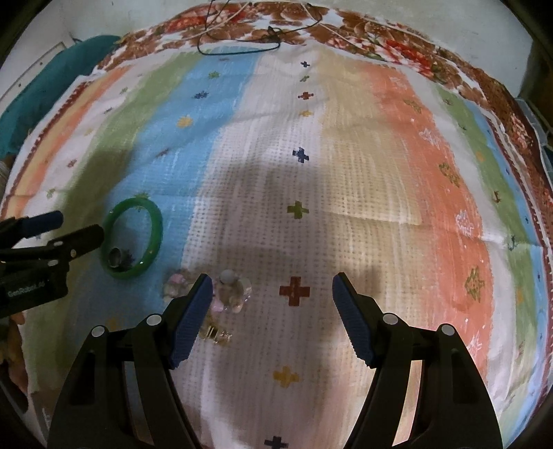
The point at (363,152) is 0.000 m above the bed.
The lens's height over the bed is 0.141 m.
